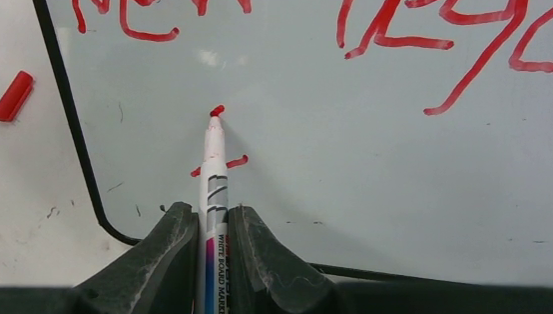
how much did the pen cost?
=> i can't tell from the photo what it cost.
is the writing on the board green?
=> no, it's red.
The white marker at pixel [213, 181] — depth? Tell me briefly.
=> 5.9 inches, roughly.
Give me the range from the camera to the board at pixel [400, 171]. Tell me briefly.
=> 7.3 inches, roughly.
What's the as-the-crow-flies distance from the white marker at pixel [213, 181] to the board at pixel [400, 171]? Tell me briefly.
=> approx 3.2 inches
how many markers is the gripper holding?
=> the gripper is holding one marker.
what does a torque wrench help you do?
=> it helps you tighten a bolt or nut to a set amount of torque.
